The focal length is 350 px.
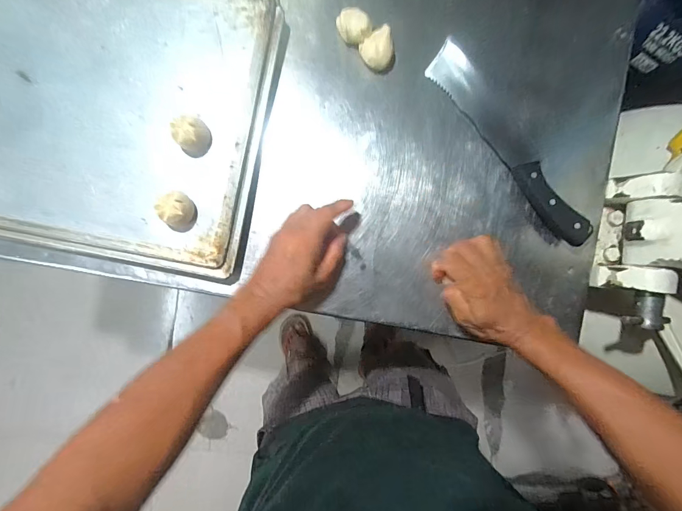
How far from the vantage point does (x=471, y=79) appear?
448mm

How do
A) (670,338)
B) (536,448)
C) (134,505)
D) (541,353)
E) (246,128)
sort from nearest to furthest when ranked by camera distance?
1. (134,505)
2. (541,353)
3. (246,128)
4. (670,338)
5. (536,448)

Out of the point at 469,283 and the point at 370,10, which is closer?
the point at 469,283

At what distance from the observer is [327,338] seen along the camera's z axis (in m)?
1.231

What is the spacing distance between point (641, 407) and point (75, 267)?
2.037 feet

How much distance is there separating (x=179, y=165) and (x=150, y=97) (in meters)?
0.085

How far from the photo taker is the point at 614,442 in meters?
0.327

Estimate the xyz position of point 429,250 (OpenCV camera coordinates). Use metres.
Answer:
(0.113, -0.007, 0.451)

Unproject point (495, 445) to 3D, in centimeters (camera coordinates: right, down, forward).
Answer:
(54.7, 67.1, 124.5)

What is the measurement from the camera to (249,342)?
35.9 cm

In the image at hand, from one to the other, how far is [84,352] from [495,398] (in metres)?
1.463

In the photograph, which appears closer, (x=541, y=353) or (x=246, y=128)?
(x=541, y=353)

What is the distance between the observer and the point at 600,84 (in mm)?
464

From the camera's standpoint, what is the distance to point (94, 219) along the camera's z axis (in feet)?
1.351

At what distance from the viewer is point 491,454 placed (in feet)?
4.106

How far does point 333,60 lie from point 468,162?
0.214m

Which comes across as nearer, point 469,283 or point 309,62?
point 469,283

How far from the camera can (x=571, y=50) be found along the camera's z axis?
1.506ft

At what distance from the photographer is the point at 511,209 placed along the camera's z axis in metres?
0.451

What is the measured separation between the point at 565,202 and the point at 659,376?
0.363 m

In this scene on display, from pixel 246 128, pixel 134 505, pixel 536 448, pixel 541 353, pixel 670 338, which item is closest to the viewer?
pixel 134 505

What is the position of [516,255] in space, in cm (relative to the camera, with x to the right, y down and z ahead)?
(22.8, 0.0, 45.9)

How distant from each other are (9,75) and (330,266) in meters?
0.433
